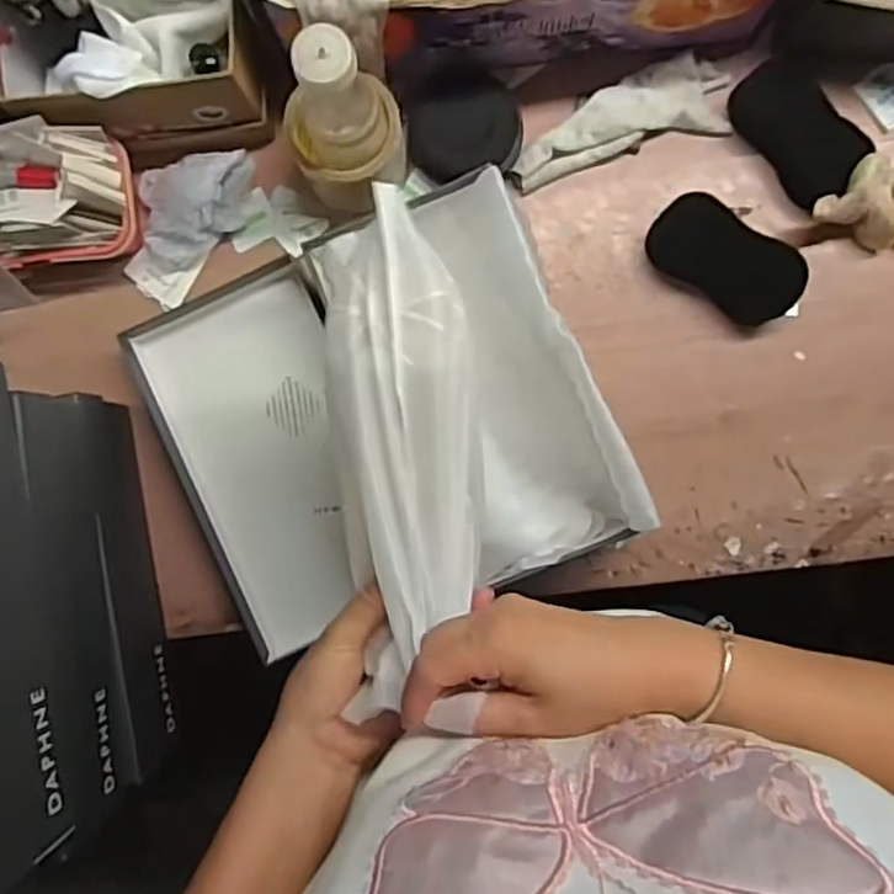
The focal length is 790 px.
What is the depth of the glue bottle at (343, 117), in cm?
58.1
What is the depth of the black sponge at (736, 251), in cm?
64.7
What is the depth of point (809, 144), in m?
0.63
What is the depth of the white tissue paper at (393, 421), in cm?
44.6
